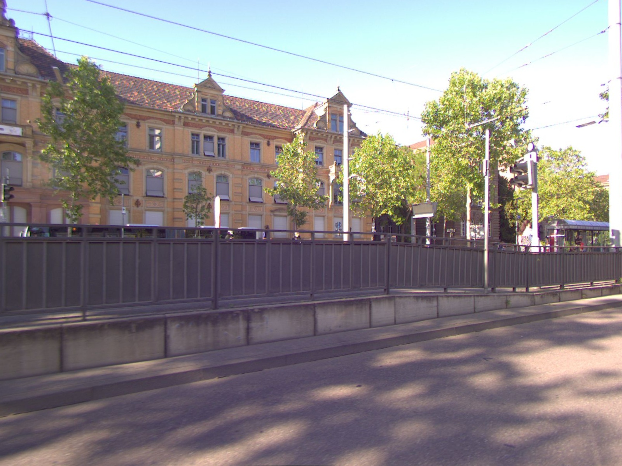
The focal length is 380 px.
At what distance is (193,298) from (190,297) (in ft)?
0.14

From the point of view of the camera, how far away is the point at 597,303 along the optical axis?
28.6ft

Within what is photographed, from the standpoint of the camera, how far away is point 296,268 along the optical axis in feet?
17.6

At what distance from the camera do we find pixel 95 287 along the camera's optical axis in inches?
154

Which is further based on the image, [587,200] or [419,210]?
[587,200]

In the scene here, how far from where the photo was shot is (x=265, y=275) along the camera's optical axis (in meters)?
5.05

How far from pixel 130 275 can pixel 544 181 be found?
2376 inches

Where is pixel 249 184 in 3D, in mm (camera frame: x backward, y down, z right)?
(-43514, -5322, -7051)

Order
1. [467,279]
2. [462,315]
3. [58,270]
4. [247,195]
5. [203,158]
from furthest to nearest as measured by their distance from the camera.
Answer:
[247,195]
[203,158]
[467,279]
[462,315]
[58,270]

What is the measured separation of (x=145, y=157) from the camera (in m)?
37.3

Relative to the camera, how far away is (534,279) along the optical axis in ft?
28.3

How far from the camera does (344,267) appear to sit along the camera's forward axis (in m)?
5.74

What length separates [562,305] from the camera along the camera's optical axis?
7.91 meters

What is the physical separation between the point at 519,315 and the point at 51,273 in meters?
7.24

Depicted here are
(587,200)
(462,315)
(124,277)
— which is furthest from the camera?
(587,200)

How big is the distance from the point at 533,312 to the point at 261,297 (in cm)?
531

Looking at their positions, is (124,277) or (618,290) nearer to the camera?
(124,277)

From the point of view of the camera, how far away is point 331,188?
154 feet

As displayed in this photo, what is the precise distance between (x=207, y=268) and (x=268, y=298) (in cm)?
103

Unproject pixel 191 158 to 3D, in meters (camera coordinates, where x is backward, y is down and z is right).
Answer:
(-39.50, -7.49, -12.55)

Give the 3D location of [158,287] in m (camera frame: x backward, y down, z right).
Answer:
(-4.27, 0.60, -1.74)

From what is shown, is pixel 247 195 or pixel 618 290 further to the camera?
pixel 247 195

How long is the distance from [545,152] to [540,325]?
2317 inches
